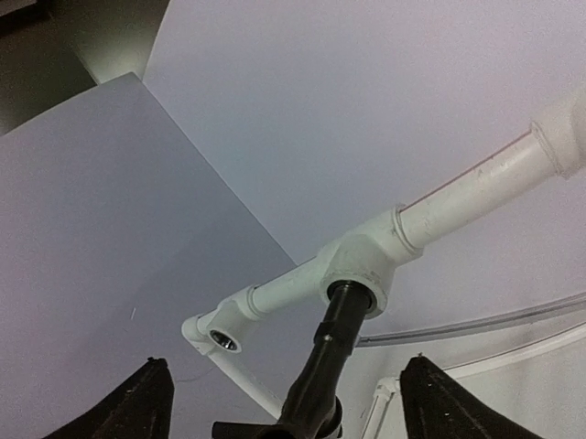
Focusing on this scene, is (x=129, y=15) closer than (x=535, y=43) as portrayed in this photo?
No

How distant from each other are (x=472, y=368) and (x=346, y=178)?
1.331 ft

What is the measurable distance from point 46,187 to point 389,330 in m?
0.870

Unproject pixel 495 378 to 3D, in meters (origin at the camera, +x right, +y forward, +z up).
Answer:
(0.335, 0.384, -0.253)

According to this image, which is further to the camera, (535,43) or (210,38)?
(210,38)

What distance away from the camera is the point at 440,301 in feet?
1.928

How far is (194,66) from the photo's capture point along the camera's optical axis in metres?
0.611

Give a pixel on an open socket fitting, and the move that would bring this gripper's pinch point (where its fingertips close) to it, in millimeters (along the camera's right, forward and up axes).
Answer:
(224, 338), offset (-56, 165, -53)

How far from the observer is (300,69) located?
1.589ft

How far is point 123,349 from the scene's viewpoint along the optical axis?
0.520 meters

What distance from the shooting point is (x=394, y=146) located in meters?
0.470

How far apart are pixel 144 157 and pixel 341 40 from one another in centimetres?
50.7

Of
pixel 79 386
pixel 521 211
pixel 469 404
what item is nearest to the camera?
pixel 469 404

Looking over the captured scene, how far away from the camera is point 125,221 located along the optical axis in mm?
610

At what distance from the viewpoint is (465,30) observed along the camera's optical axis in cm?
30.7

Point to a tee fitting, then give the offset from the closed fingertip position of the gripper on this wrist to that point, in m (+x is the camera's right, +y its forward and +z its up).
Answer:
(371, 261), offset (0.041, 0.063, 0.030)

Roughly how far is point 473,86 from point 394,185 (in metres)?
0.216

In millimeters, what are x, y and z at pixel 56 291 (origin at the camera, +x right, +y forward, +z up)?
(-442, 485, -137)

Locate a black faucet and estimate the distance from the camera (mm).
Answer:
[334,352], 125 mm

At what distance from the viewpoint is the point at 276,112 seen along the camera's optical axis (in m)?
0.565
